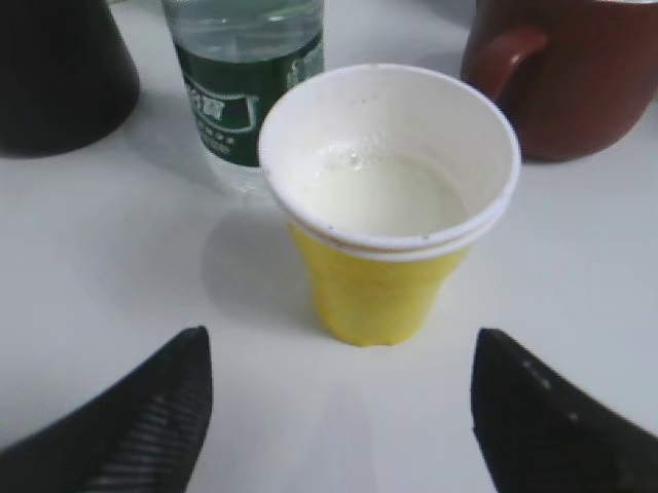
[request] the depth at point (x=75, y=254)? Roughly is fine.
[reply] 21 cm
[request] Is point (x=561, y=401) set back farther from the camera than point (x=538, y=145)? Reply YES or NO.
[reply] NO
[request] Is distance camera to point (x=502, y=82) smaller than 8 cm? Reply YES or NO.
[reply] NO
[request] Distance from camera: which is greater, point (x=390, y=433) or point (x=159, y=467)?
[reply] Point (x=390, y=433)
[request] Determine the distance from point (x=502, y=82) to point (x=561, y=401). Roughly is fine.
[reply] 15 cm
